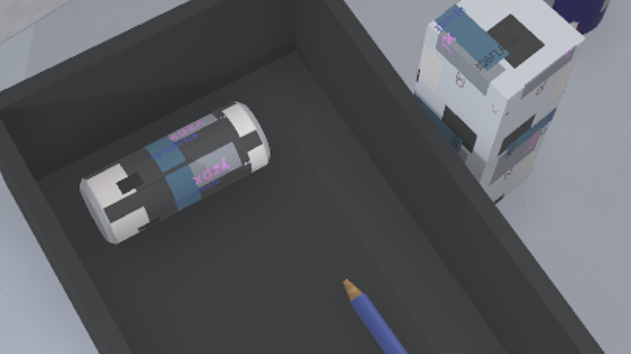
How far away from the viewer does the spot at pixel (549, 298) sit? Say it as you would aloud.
Thirty-one inches.

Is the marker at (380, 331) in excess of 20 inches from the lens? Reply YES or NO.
YES.

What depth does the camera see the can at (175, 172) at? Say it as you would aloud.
Thirty-five inches.

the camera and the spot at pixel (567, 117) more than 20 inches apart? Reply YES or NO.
YES.

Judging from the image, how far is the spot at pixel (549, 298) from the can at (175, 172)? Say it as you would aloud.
Eleven inches.

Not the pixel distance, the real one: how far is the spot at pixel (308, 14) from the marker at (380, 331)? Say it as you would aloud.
Nine inches.

